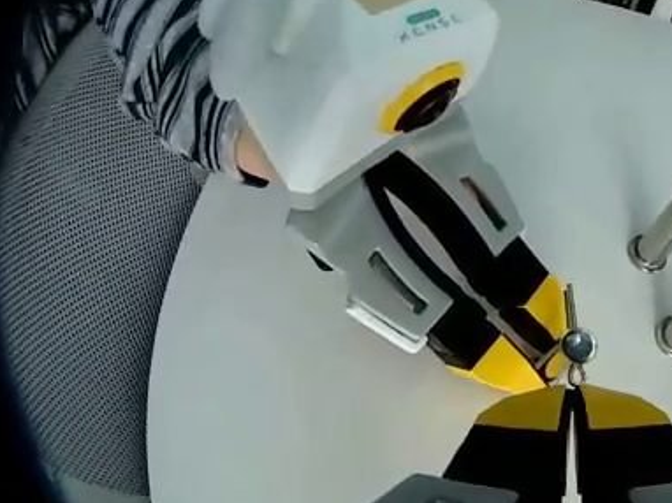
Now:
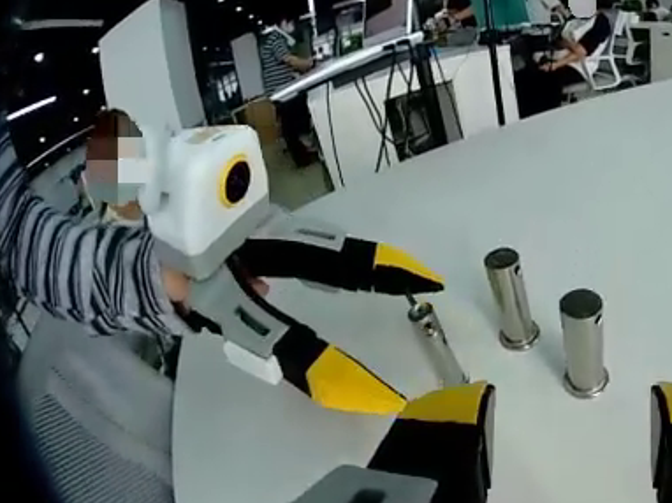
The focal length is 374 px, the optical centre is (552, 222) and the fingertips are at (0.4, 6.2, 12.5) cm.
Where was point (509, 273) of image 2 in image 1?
out of view
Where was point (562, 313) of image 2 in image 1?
out of view
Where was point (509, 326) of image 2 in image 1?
[650, 242]
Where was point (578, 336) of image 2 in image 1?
out of view
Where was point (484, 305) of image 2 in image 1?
[635, 197]
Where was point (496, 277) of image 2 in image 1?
out of view
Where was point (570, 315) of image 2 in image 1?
out of view
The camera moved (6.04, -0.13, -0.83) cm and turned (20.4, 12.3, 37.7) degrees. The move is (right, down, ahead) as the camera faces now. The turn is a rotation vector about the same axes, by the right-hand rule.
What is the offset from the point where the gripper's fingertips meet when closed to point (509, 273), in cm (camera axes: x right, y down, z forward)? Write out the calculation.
Same point in image 1: out of view, so can't triangulate
Depth by eye ~ 19.6 cm
Right of the camera = (x - centre x) * depth / focal length = (509 - 552) * 19.6 / 374 = -2.3 cm
Down from the camera = (y - centre y) * depth / focal length = (273 - 222) * 19.6 / 374 = 2.7 cm
Offset = (right, down, depth) - fingertips = (-2.3, 2.7, 19.6) - (0.4, 6.2, 12.5) = (-2.7, -3.5, 7.1) cm
Between the fingers? no
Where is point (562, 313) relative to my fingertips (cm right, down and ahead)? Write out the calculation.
Same point in image 1: out of view, so can't triangulate
Depth by eye ~ 16.5 cm
Right of the camera = (x - centre x) * depth / focal length = (562 - 552) * 16.5 / 374 = 0.4 cm
Down from the camera = (y - centre y) * depth / focal length = (313 - 222) * 16.5 / 374 = 4.0 cm
Offset = (right, down, depth) - fingertips = (0.4, 4.0, 16.5) - (0.4, 6.2, 12.5) = (0.0, -2.2, 4.0) cm
Between the fingers? no
